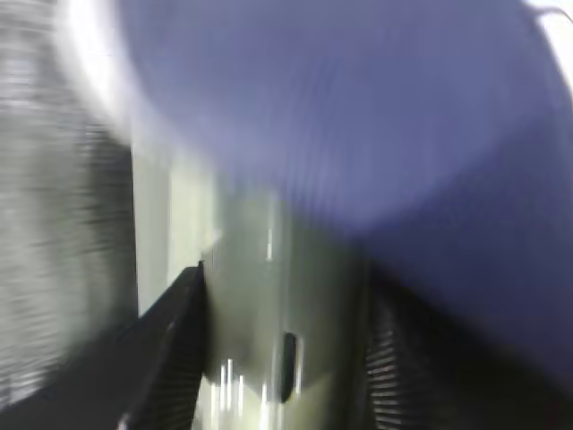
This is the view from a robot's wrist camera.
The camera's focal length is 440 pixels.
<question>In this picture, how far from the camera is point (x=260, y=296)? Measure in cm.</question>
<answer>9.3 cm</answer>
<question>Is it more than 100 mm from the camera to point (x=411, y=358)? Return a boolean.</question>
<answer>False</answer>
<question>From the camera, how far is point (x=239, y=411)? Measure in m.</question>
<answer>0.099 m</answer>
